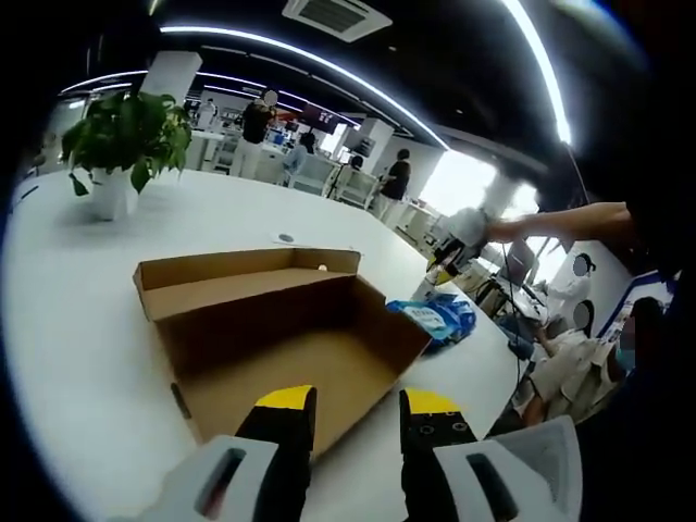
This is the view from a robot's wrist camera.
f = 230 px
Kindly provide the distance between the point at [463, 100] and the brown cardboard shoe box at [285, 326]. Give it in cm. Digits only. 390.2
Please tell me the depth of the brown cardboard shoe box at [285, 326] as seen from the camera. Give it in cm. Digits only. 29.4
Give the range difference of the point at [463, 100] relative to the point at [533, 298]. Give it in cm. Digits only. 96.4
Range to the point at [440, 405]? Give it in cm. Digits only. 8.7
Find out if the point at [380, 148] is farther than 900 centimeters from the camera No.
Let me know the depth of the point at [274, 197]. Give it in cm. Digits only. 79.7
